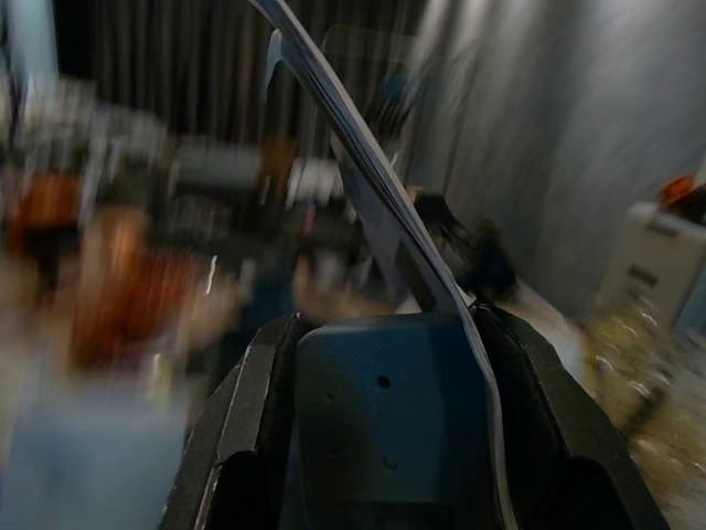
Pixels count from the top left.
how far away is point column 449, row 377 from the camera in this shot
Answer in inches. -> 3.4 inches
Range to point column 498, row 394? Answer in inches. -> 3.3 inches
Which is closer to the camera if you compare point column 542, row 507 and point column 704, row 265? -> point column 542, row 507
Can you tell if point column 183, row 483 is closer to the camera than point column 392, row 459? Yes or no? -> yes
